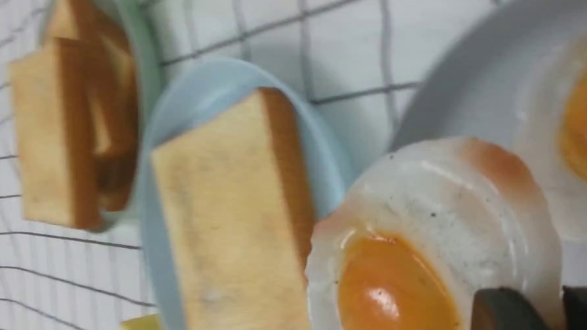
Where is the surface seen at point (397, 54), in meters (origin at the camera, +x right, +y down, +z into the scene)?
(0.042, -0.044, 0.241)

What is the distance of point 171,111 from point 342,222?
23.1cm

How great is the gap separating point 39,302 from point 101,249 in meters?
0.184

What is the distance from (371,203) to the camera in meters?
0.130

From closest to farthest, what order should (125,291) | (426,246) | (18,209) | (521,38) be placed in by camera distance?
(426,246)
(521,38)
(125,291)
(18,209)

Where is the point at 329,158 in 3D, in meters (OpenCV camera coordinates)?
(0.015, -0.003, 0.249)

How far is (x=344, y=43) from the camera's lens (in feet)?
0.864

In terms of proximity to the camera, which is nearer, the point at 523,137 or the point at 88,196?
the point at 523,137

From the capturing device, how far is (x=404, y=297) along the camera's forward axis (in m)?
0.121

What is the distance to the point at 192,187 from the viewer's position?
1.078ft

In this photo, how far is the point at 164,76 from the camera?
1.265ft

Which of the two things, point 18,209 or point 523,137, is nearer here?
point 523,137

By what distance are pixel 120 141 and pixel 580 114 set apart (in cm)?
27.6

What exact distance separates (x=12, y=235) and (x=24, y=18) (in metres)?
0.239

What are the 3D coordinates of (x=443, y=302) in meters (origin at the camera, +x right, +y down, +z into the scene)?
(0.029, 0.027, 0.114)

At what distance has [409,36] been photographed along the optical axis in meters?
0.236

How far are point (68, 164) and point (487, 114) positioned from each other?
0.875ft

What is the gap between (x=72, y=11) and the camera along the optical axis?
0.396 metres

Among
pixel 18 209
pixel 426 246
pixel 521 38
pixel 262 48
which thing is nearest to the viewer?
pixel 426 246

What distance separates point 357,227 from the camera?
0.439 ft

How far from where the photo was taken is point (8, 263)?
0.679m

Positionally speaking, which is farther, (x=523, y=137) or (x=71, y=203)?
(x=71, y=203)

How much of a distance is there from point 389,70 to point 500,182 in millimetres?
143
